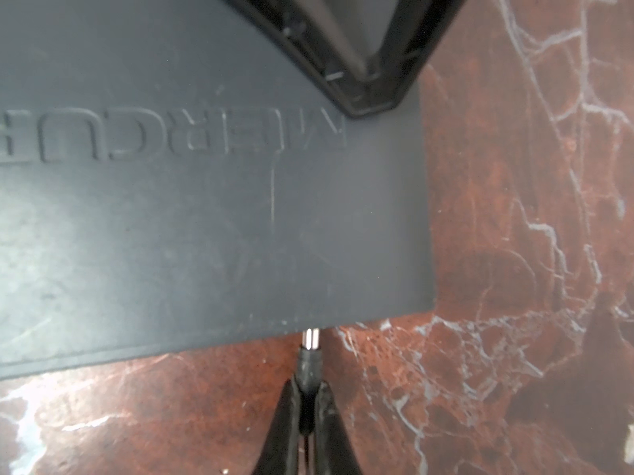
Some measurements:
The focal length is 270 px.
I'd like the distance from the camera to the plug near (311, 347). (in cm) About 9 centimetres from the camera.
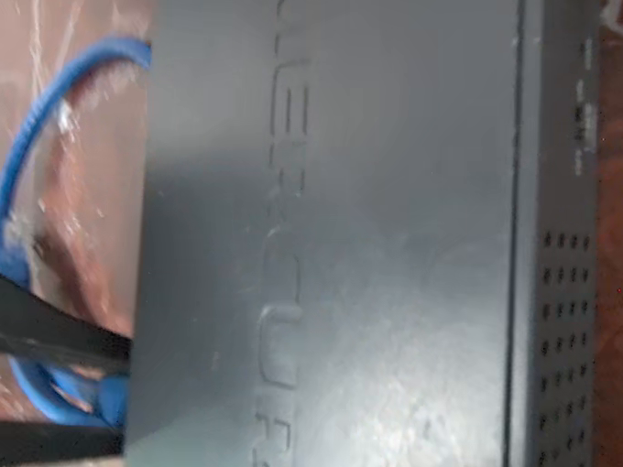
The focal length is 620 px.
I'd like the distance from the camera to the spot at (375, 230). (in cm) About 10 centimetres from the camera.
